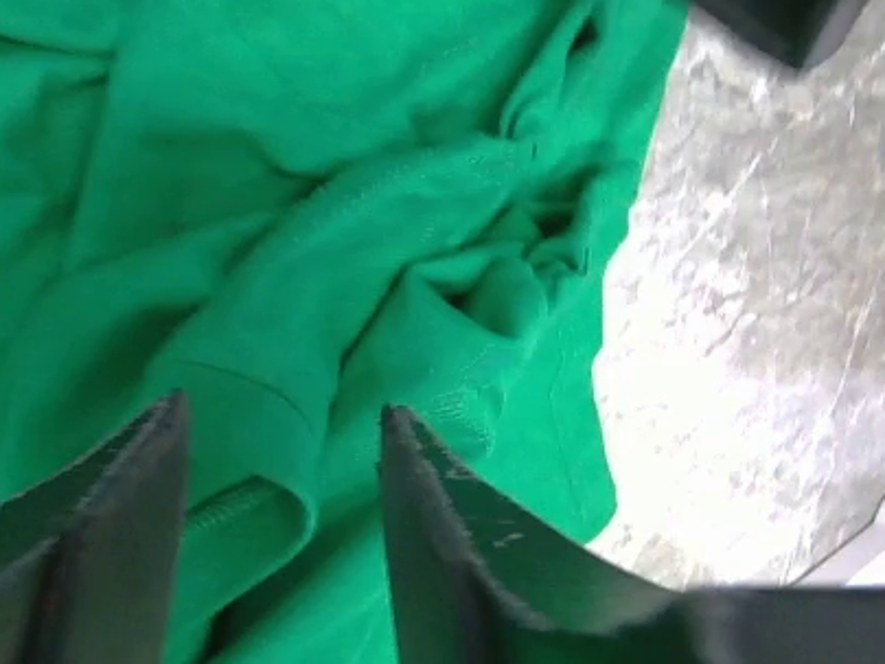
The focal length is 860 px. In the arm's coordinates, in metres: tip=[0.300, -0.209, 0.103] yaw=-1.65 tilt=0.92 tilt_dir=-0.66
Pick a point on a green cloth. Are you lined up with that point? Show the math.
Green cloth: pixel (60, 106)
Going straight down, the gripper lands at: (148, 364)
Error right in the image ~ -0.011 m
Error up in the image ~ 0.058 m
Image right, in the arm's axes = (cos(yaw), sin(yaw)) = (cos(-1.65), sin(-1.65)) = (-0.079, -0.997)
Image up, in the arm's axes = (-sin(yaw), cos(yaw)) = (0.997, -0.079)
Move = error right * image right + error up * image up = -0.011 * (-0.079, -0.997) + 0.058 * (0.997, -0.079) = (0.059, 0.006) m
Goal = tip + move = (0.300, -0.209) + (0.059, 0.006) = (0.359, -0.203) m
Length of the move = sqrt(0.059**2 + 0.006**2) = 0.059 m
Lined up (within 0.02 m)? 0.059 >= 0.02, so no
